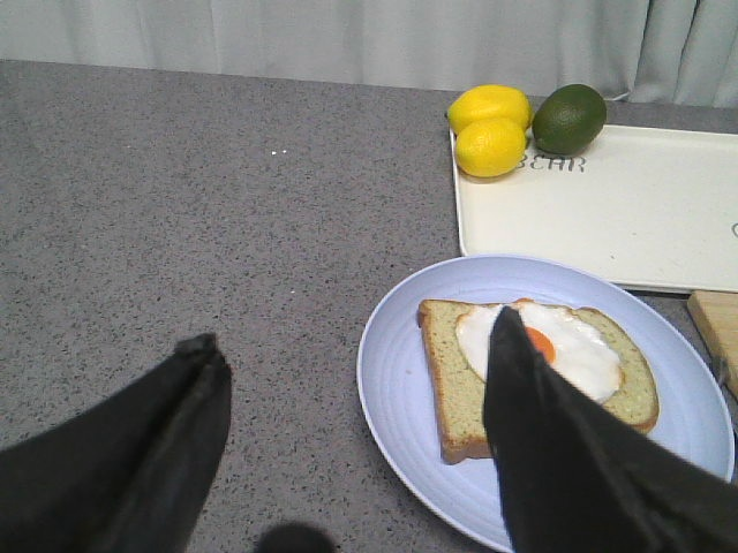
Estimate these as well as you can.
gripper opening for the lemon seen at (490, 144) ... 65 mm
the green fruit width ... 79 mm
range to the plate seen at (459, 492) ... 318 mm
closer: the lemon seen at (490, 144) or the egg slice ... the egg slice
